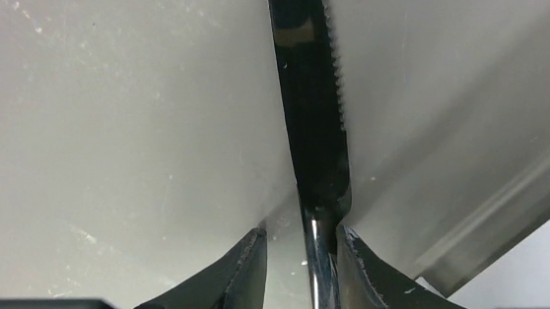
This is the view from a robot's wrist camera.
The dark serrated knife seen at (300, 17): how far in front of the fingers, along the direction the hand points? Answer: 3 cm
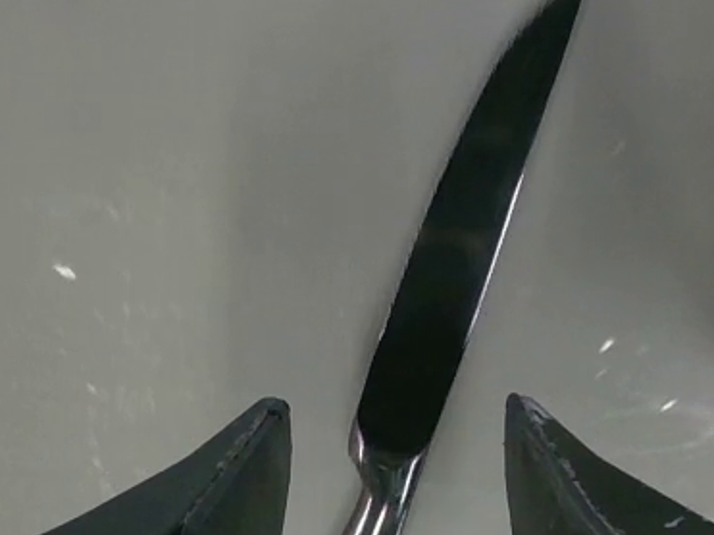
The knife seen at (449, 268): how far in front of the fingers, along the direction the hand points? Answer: 4 cm
